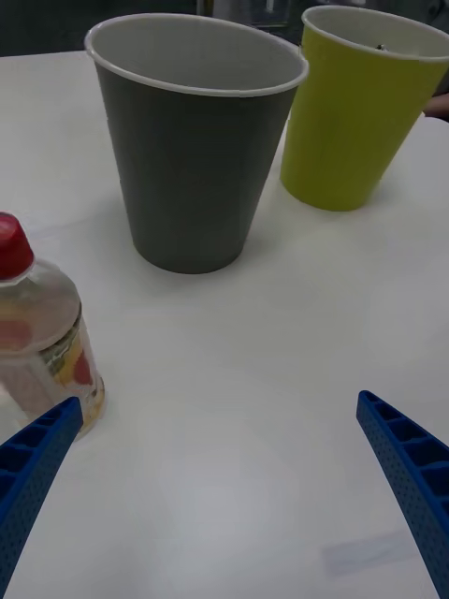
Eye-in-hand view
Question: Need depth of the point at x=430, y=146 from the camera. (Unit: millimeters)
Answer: 782 mm or so.

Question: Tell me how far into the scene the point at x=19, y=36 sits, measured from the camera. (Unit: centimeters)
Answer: Maybe 310.6 cm.

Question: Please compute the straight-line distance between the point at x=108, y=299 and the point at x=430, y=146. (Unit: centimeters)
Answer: I get 75.5 cm.

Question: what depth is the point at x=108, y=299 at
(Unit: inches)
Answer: Somewhere near 16.9 in.

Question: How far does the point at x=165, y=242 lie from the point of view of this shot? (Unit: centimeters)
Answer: Around 43.0 cm.

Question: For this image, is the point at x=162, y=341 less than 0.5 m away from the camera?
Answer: yes

